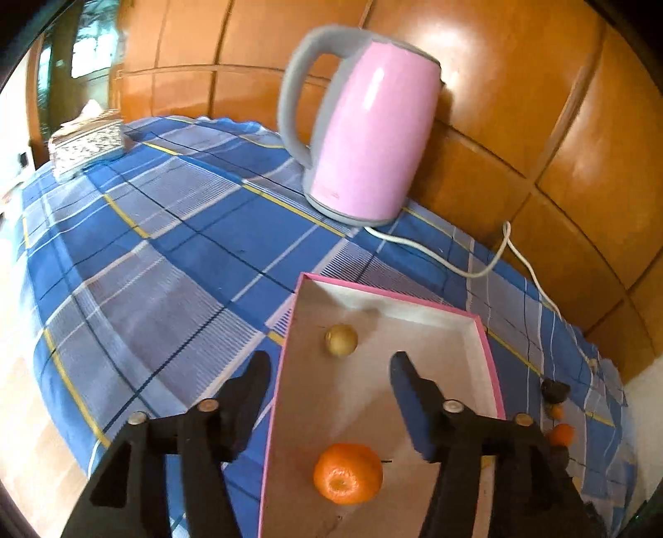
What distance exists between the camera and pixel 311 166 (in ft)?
0.96

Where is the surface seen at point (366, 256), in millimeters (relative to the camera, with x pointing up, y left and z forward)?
(37, -43, 289)

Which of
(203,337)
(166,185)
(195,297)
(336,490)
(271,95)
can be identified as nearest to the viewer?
(336,490)

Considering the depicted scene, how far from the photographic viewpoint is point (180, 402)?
0.459 feet

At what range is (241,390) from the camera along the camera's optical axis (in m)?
0.08

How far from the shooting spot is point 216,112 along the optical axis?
0.53 meters

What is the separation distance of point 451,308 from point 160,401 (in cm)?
26.2

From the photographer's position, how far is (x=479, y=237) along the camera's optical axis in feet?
1.40

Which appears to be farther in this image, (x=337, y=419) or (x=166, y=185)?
(x=166, y=185)

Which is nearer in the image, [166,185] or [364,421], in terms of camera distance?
[364,421]

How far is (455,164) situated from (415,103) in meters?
0.21

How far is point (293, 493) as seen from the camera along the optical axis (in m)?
0.12

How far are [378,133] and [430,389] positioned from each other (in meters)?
0.26

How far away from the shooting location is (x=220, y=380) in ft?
0.53

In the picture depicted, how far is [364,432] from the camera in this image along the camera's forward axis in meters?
0.16

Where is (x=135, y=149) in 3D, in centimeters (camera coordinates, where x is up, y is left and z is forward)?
(29.5, 41.0, 36.0)

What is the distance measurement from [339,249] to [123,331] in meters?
0.23

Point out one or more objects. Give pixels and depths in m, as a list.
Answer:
- orange (347, 473): 0.111 m
- small brown fruit (341, 339): 0.186 m
- pink-rimmed tray (491, 364): 0.197 m
